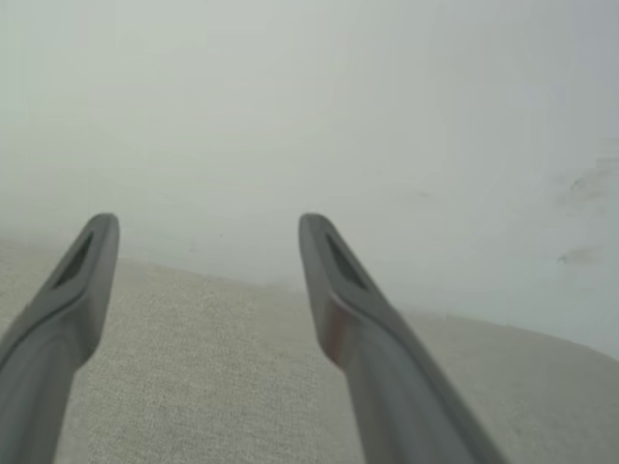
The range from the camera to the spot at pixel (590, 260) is 64.4 cm.
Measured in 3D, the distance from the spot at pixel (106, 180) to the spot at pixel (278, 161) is 23.9 cm.
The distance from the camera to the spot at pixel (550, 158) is 58.7 cm.
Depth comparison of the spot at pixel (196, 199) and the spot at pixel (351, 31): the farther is the spot at pixel (196, 199).
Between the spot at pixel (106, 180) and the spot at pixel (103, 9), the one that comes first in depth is the spot at pixel (103, 9).
